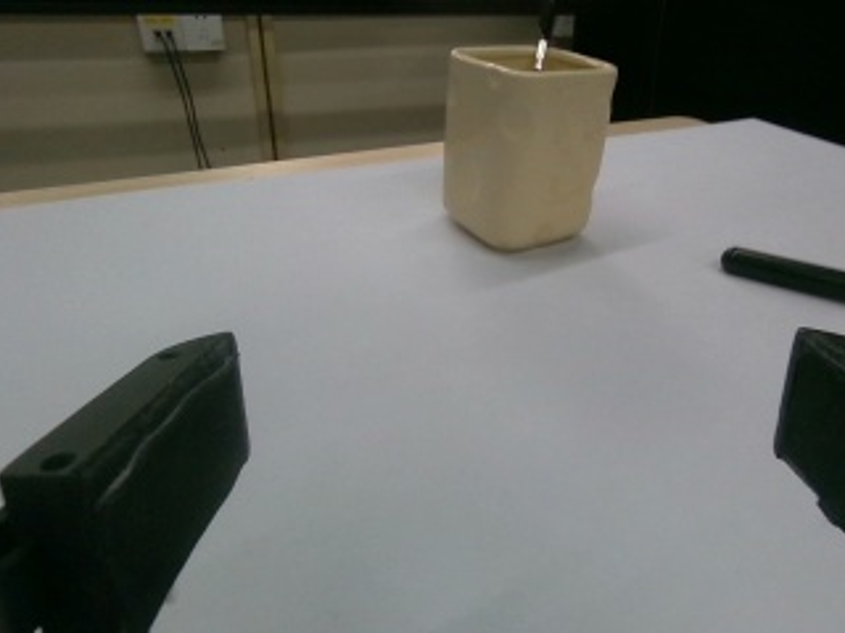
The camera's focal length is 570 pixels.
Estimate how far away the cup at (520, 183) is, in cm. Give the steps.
Physical size ≈ 10.4 cm
Edge pixels: (513, 248), (533, 67)
Size in the image = √((533 - 513)² + (248 - 67)²) = 182 px
Depth = focal length × physical size / size in the image = 570 × 10.4 / 182 = 32.6 cm
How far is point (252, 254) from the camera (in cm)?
34.3
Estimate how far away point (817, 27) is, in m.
1.101
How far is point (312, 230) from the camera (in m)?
0.375
